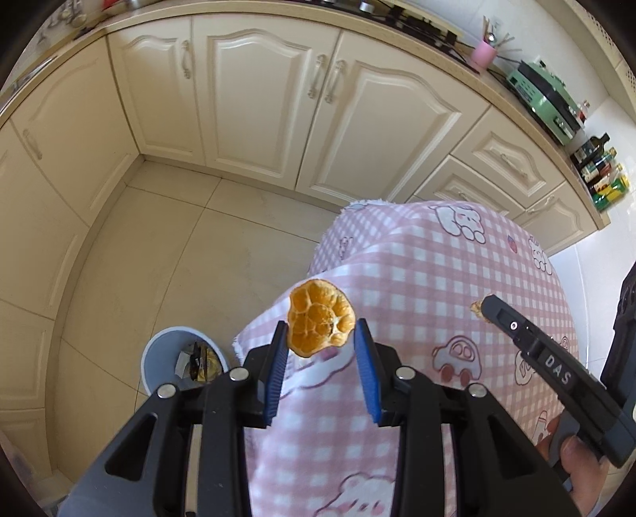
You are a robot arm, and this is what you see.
[request] What's the camera's distance to the spot at (448, 187)? Answer in cm. Tell me briefly.
[reply] 71.8 cm.
[request] I need to know: is the spot at (242, 303) nearer the camera than the spot at (144, 424) is? Answer yes or no.
[reply] no
[request] Checking: how far is the spot at (247, 153) from my camera right now? Answer in cm. Tell me briefly.
[reply] It's 80.9 cm away.
